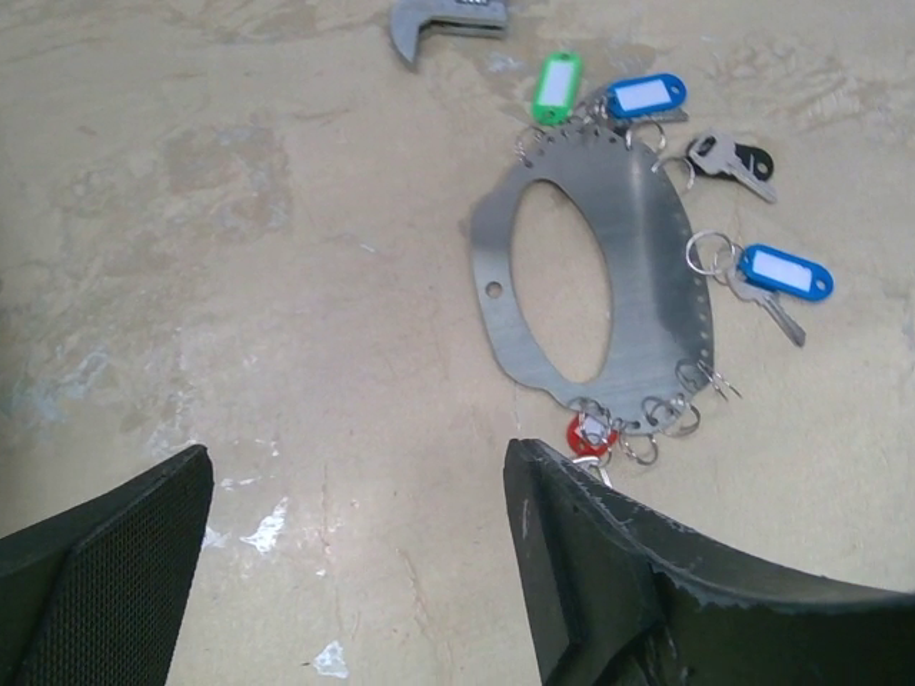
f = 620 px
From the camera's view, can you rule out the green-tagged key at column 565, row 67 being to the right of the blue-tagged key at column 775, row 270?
yes
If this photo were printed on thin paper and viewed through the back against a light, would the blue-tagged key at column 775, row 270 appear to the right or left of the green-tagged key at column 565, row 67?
left
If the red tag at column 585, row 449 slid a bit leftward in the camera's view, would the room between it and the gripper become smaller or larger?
smaller
